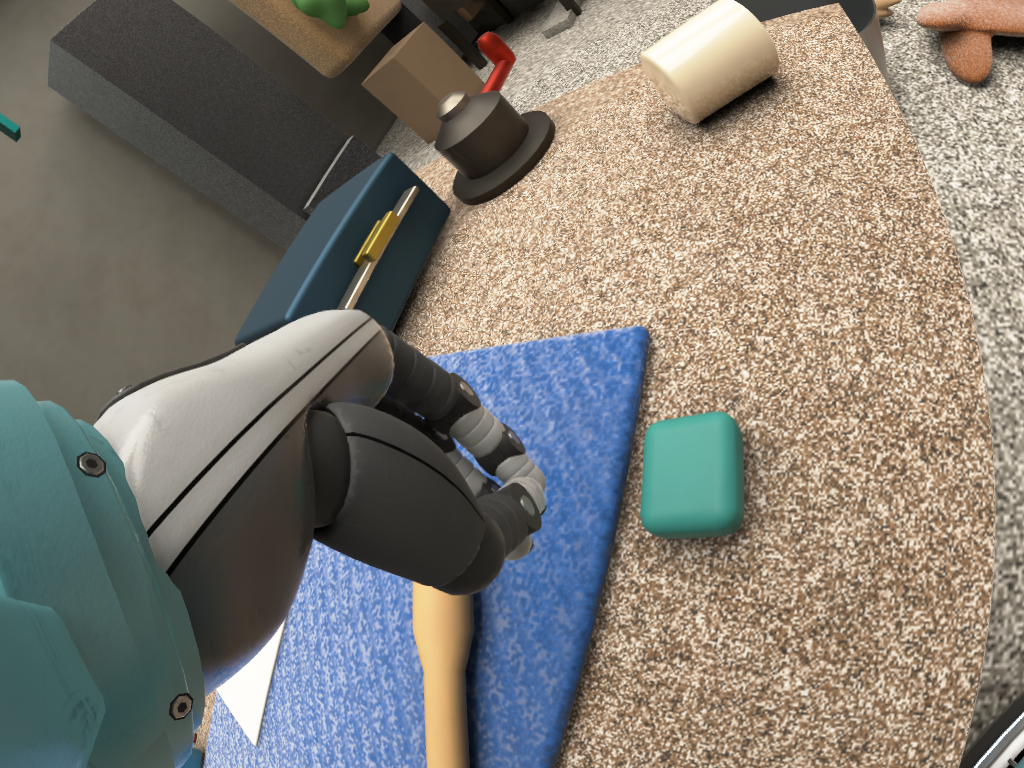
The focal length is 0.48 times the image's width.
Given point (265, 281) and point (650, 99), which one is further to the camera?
point (265, 281)

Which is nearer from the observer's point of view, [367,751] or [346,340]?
[346,340]

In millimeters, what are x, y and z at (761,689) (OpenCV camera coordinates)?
(112, 137, 170)

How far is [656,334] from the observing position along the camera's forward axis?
299 millimetres

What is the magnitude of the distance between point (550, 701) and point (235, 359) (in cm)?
22.8

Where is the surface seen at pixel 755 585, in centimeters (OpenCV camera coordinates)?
(11.4, 9.4, 19.6)

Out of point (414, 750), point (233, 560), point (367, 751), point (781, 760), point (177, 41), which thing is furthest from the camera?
point (177, 41)

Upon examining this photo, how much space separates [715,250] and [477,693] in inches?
12.32

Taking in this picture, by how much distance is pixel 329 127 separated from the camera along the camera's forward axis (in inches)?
78.92

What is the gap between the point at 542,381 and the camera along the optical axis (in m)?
0.325

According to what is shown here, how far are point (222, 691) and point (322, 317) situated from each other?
21.92 inches

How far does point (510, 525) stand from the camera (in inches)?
5.01

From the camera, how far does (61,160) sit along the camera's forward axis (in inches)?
54.87

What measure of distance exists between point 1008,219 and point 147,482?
962 millimetres

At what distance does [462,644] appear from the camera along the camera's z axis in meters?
0.247

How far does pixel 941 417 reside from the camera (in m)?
0.167

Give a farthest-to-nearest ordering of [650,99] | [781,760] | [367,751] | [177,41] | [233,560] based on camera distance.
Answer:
[177,41], [650,99], [367,751], [781,760], [233,560]

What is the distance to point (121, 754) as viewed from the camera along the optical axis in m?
0.027

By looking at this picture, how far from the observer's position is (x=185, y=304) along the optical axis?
1932 millimetres

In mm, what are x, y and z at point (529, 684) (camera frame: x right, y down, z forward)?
(9, 161, 229)

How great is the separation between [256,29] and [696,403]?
3246 mm

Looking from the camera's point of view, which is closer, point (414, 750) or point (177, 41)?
point (414, 750)

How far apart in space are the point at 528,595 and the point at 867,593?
177 mm
